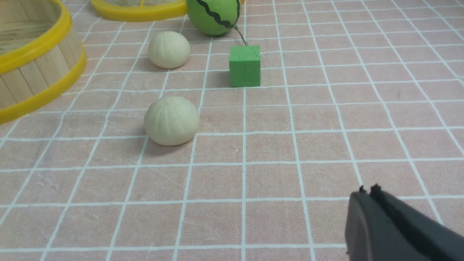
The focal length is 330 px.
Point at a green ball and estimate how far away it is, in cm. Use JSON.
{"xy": [213, 13], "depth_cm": 44.7}
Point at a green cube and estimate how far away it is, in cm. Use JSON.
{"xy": [245, 55], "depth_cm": 38.3}
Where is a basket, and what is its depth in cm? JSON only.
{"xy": [42, 53], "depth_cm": 37.2}
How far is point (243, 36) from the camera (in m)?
0.495
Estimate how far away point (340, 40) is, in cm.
46.7
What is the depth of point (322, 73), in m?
0.409
